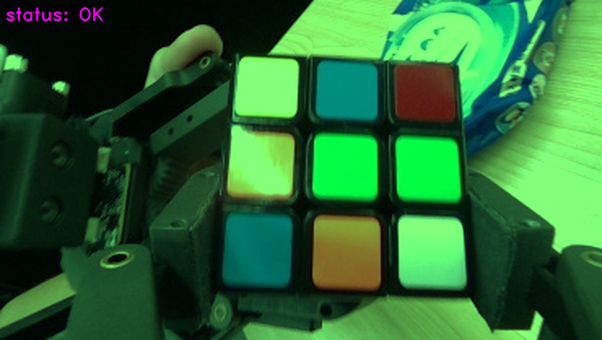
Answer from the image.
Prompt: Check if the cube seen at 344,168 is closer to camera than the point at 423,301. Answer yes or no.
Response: Yes.

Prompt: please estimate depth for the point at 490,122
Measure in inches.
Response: 7.9 inches.

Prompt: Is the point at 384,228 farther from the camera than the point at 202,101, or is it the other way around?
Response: The point at 202,101.

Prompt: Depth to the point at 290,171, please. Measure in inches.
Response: 3.2 inches.

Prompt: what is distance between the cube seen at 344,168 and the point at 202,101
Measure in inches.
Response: 2.9 inches.

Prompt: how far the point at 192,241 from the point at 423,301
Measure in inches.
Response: 7.0 inches.

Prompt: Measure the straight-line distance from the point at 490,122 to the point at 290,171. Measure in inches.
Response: 6.6 inches.

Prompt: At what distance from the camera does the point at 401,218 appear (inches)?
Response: 3.2 inches.

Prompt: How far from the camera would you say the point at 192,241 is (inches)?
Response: 2.7 inches.

